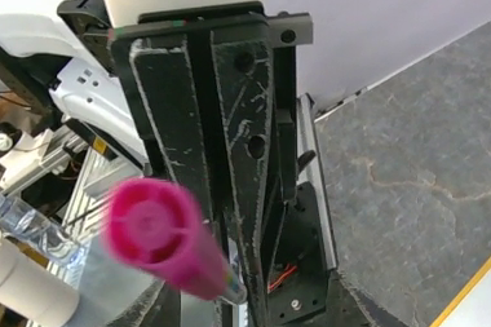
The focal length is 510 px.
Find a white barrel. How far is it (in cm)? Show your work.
Location: (7, 277)
Edge pixels: (7, 306), (38, 263)
Span in pixels = sqrt((38 - 7)^2 + (306 - 263)^2) = 53 px
Actual span ≈ 7.6 cm
Distance = focal length * actual span / span in pixels = 510 * 7.6 / 53 = 73.1 cm
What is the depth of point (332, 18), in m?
0.723
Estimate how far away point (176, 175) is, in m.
0.202
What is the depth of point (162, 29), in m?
0.186
